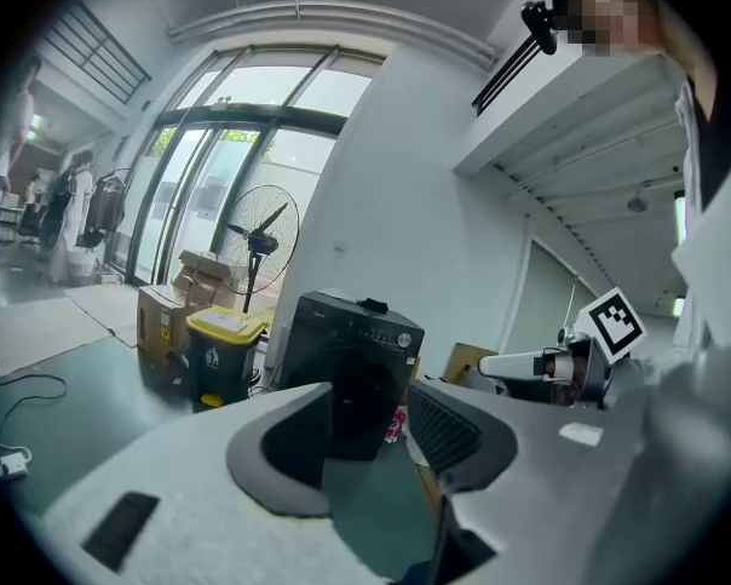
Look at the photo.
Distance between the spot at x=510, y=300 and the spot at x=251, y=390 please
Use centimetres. approx. 261.8 cm
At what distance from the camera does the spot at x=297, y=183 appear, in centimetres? approx. 173.8 cm
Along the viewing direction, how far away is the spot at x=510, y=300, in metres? approx. 1.738 m
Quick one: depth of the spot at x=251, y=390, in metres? approx. 1.114 m
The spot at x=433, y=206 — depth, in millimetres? approx. 1553 mm
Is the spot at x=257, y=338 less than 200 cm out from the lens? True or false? true
